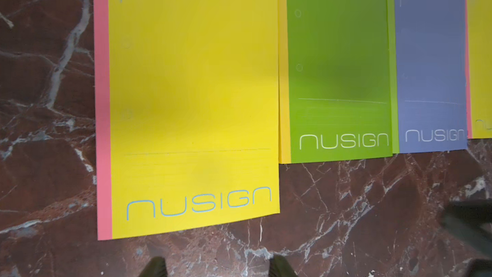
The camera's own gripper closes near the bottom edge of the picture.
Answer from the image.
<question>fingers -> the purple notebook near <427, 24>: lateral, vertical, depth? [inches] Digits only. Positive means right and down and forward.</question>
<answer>10.1, -3.1, 9.6</answer>
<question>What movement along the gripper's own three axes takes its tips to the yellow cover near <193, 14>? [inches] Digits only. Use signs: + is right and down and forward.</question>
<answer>-0.8, -3.5, 5.6</answer>
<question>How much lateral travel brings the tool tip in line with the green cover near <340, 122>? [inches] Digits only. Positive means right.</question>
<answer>4.8</answer>
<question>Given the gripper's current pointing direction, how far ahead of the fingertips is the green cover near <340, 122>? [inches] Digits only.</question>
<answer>5.8</answer>
